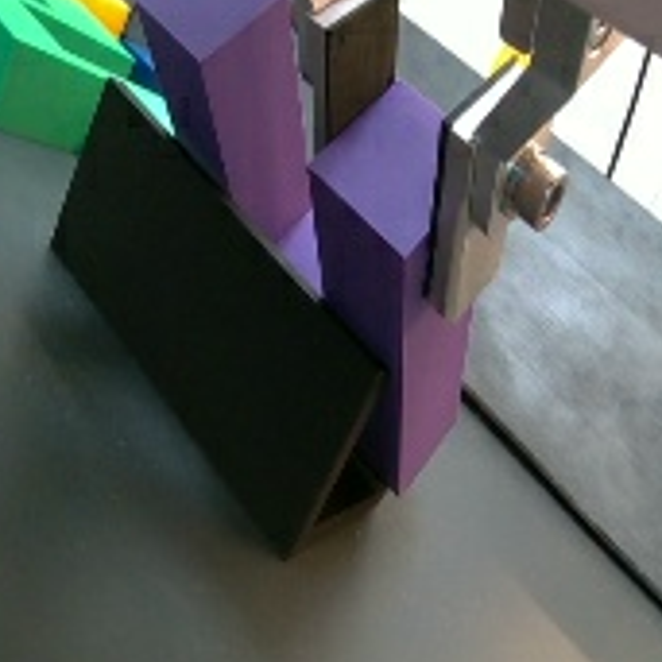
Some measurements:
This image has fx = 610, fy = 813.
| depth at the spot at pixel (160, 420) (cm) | 18 |
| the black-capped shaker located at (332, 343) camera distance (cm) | No black-capped shaker visible |
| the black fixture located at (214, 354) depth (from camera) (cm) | 18 |
